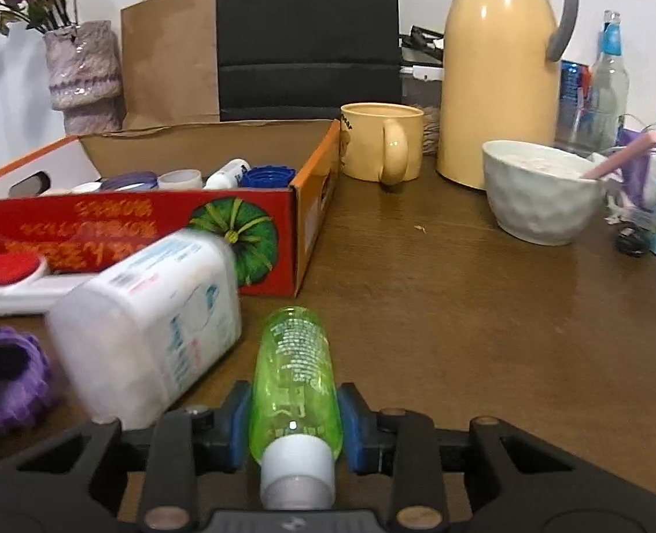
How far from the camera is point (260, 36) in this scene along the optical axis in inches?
20.63

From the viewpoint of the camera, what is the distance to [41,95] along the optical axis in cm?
71.8

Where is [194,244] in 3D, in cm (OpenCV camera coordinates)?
(-6.1, -1.0, 19.2)

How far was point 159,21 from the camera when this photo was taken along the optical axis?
574 millimetres

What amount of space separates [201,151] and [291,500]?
16.92 inches

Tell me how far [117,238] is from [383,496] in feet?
0.716

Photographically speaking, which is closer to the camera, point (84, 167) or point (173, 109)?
point (84, 167)

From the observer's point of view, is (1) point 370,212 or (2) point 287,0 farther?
(2) point 287,0

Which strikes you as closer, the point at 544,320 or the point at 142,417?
the point at 142,417

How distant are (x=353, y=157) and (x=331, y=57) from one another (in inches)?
6.63

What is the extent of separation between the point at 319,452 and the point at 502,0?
17.57 inches

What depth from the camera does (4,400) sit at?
0.481 ft

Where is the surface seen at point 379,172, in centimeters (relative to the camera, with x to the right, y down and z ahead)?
(5.5, -10.0, 45.3)

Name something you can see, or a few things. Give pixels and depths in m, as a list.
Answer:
- black bag (308, 26): 0.507 m
- thermos (496, 58): 0.377 m
- green bottle (297, 382): 0.129 m
- brown bag (169, 58): 0.592 m
- red box (120, 231): 0.251 m
- table (496, 335): 0.231 m

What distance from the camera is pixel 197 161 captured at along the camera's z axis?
1.508 ft

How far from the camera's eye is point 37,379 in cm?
16.2

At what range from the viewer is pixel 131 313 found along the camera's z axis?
0.149 meters

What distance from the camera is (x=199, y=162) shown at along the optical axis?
460 millimetres
